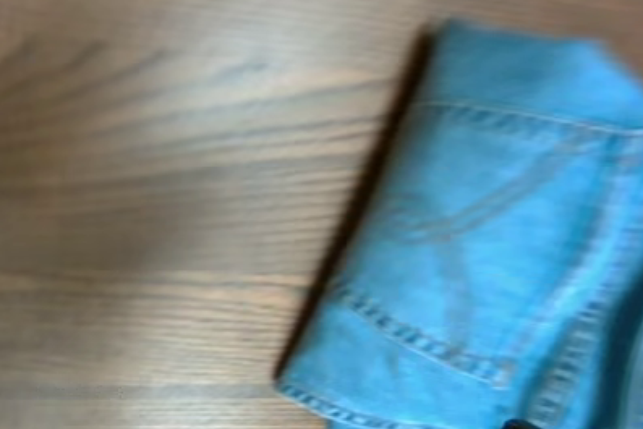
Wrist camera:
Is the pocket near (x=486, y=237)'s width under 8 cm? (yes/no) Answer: No.
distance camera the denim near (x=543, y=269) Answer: 26.8 cm.
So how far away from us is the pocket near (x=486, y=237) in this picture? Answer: 26.4 cm.
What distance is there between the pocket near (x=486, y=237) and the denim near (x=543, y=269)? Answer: 3.6 cm.
